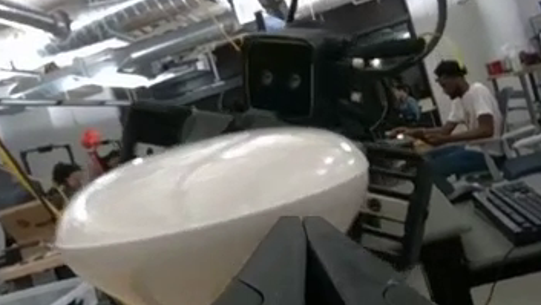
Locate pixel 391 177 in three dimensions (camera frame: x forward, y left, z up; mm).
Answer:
(248, -60, -12)

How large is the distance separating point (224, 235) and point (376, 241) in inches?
5.90

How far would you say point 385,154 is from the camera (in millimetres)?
249

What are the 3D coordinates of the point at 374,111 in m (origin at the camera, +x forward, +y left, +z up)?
(0.277, -0.058, 0.023)

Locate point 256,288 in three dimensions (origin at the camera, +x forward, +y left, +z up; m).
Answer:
(0.070, 0.002, -0.019)

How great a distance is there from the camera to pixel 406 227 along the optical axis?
0.804 feet

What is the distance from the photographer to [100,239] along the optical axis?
12.1 cm

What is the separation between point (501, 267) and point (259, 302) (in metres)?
1.128

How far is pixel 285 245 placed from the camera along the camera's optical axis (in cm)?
8.7

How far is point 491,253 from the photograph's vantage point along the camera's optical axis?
1.086 m

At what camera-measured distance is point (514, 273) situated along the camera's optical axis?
1052 mm

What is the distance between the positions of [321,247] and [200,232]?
0.129 feet

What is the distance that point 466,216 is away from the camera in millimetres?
1390

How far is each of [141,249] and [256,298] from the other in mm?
57

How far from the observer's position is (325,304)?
0.081m

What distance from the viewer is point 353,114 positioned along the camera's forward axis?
28.2 centimetres
